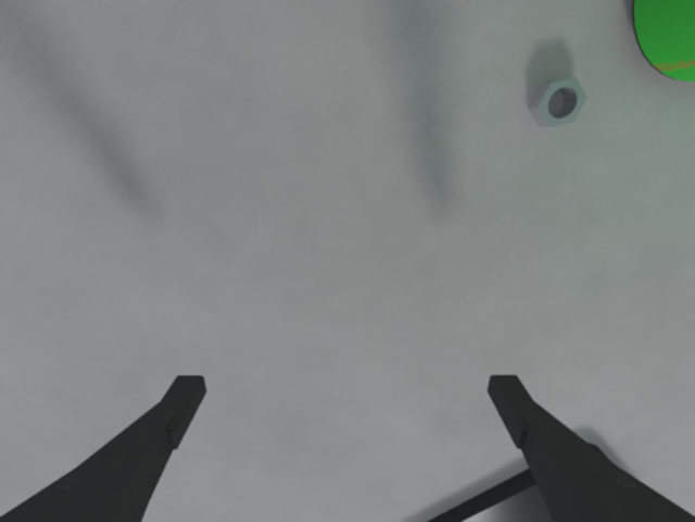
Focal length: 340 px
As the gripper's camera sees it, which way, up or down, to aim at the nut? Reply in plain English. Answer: Needs to go up.
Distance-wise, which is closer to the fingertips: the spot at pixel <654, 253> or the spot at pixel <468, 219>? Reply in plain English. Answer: Go with the spot at pixel <468, 219>.
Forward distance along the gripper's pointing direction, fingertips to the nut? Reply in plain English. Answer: 1.1 inches ahead.
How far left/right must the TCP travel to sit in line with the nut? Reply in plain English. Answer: It's 2.8 inches right.
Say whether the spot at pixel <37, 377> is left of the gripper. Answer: Yes
